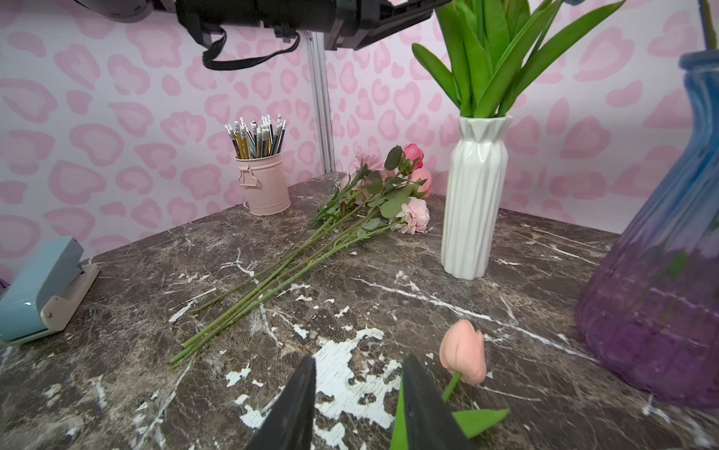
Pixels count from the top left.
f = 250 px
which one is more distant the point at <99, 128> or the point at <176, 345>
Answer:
The point at <99, 128>
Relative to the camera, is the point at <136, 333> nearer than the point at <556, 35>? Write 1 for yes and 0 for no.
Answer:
0
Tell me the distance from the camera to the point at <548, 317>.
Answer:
26.9 cm
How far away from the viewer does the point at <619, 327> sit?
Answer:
20.1 cm
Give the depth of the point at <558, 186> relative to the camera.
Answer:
45.8 cm
